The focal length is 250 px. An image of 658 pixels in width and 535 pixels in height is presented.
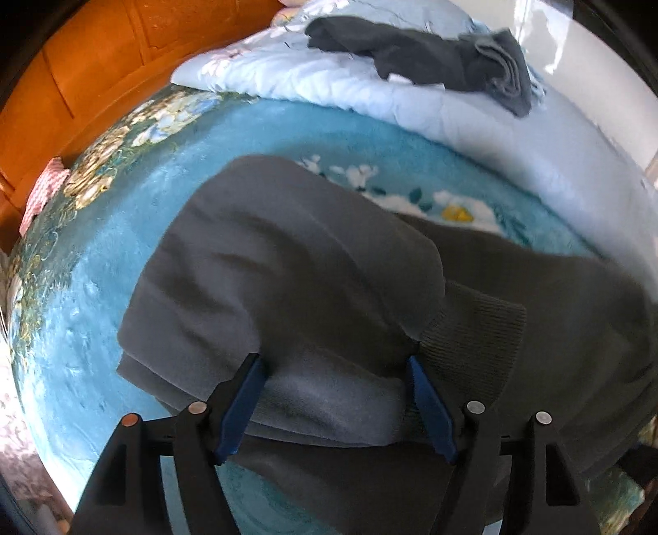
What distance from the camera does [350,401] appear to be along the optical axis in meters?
0.098

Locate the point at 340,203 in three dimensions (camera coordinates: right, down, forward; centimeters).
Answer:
(0.4, -4.7, 13.2)

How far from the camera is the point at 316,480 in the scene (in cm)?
10.3

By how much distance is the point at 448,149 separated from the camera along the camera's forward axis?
245mm

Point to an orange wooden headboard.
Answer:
(82, 74)

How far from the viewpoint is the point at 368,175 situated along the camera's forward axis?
226mm

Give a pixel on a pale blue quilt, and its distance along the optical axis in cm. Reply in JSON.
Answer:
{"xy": [411, 103], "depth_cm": 22.4}

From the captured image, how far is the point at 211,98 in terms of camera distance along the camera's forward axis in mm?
354

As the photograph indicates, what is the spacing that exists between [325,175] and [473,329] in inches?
7.67

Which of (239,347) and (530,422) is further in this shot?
(239,347)

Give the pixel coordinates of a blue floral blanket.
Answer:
(103,255)

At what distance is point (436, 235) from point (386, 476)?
0.142 meters

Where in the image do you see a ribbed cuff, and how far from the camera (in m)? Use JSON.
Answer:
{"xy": [477, 329], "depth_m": 0.101}

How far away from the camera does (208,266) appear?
0.130 meters

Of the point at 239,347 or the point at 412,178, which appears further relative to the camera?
the point at 412,178

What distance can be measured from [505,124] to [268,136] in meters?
0.302

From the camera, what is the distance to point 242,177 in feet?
0.484

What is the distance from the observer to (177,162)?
0.262 metres

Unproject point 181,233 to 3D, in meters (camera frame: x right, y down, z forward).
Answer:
(-0.098, -0.036, 0.141)

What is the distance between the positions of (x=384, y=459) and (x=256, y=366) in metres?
0.078

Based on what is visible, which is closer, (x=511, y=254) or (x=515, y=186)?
(x=511, y=254)
